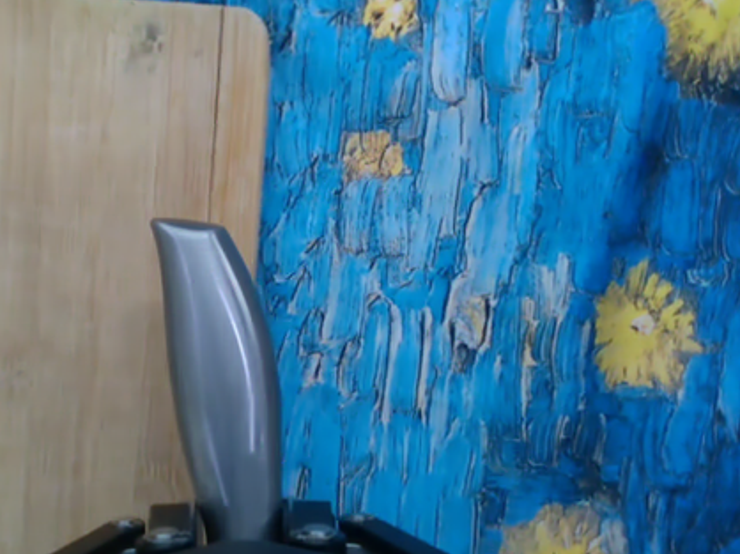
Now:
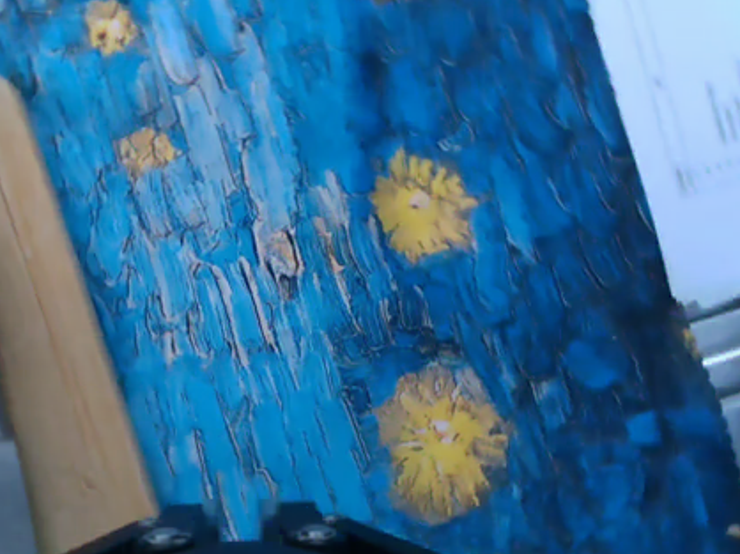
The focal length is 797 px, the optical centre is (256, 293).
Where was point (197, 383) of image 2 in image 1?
[326, 419]
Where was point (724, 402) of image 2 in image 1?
out of view
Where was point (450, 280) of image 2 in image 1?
[640, 422]
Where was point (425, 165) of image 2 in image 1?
[664, 288]
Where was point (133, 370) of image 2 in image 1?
hidden
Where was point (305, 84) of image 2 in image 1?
[572, 152]
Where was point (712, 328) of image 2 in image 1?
out of view
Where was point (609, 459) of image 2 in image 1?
out of view
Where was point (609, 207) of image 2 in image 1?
out of view
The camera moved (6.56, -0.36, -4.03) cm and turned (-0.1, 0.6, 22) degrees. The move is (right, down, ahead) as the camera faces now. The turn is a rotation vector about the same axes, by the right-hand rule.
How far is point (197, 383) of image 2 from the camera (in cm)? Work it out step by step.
In image 1: (326, 419)
Lens distortion: small
Corrected for the turn = (326, 419) rotated by (0.1, -0.6, -22) degrees = (360, 384)
Parallax in x = 360 − 197 = 163 px
Pixels from centre = 360 − 256 = 104 px
Depth = (focal length × move right − pixels from centre × move ahead) ÷ parallax = (797 × 6.56 − 104 × (-4.03)) ÷ 163 = (5228.32 − (-419.12)) ÷ 163 = 5647.44 ÷ 163 = 34.6 cm
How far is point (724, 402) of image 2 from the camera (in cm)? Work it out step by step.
In image 1: out of view, so can't triangulate
Depth by eye ≈ 35.4 cm
